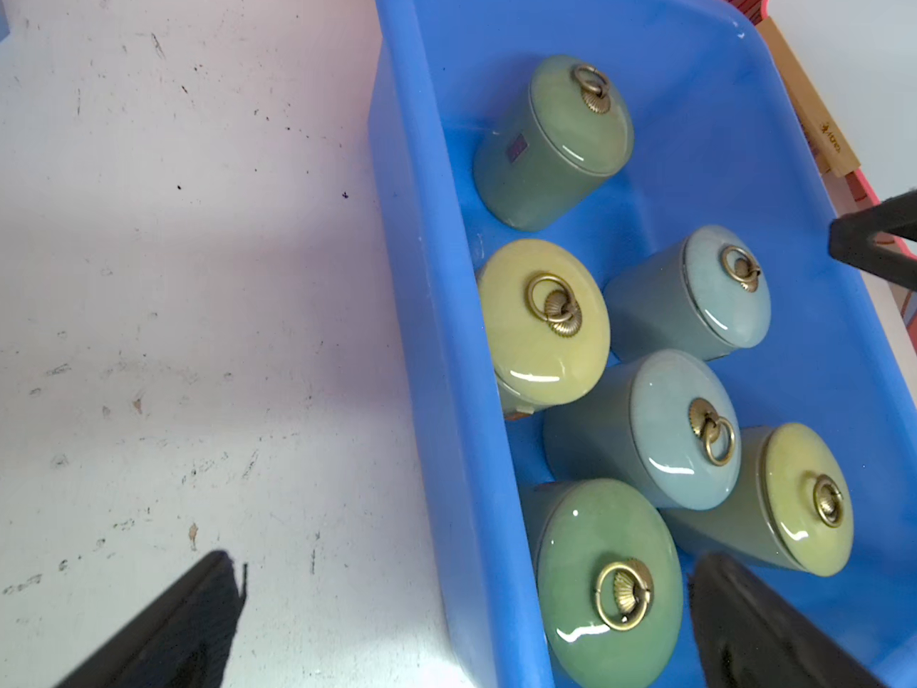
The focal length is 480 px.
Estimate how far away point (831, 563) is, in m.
0.261
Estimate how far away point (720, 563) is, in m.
0.088
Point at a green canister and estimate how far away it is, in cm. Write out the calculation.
Location: (558, 145)
Endpoints: (507, 113), (601, 184)
Size in the image = √((601 − 507)² + (184 − 113)²) = 118 px
Real size ≈ 7.2 cm
Distance = focal length × real size ÷ size in the image = 480 × 7.2 ÷ 118 = 29.3 cm
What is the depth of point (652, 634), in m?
0.204
